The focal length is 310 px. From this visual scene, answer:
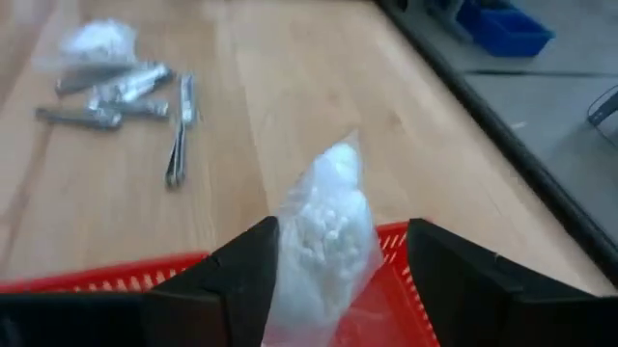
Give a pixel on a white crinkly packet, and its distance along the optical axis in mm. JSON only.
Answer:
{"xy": [323, 241], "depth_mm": 124}

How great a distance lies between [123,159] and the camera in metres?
0.285

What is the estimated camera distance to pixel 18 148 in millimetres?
274

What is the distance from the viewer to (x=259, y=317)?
0.080 meters

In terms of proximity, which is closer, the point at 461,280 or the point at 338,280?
the point at 461,280

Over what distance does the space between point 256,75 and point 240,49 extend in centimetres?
6.6

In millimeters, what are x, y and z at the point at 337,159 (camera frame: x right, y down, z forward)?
(13, -7, 147)

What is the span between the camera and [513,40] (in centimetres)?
253.4

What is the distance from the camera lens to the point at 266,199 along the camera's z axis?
11.20 inches

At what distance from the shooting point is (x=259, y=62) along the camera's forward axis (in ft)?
1.398

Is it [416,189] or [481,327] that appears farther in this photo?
[416,189]

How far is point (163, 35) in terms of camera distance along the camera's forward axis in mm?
431

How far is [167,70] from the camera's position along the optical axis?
0.371 m

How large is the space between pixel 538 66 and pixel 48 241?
3394 millimetres

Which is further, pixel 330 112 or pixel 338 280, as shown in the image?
pixel 330 112

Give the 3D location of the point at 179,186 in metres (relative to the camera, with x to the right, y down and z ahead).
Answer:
(-0.117, 0.010, 0.278)

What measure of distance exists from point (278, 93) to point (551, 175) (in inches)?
13.06

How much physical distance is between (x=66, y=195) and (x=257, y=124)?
18.4 cm
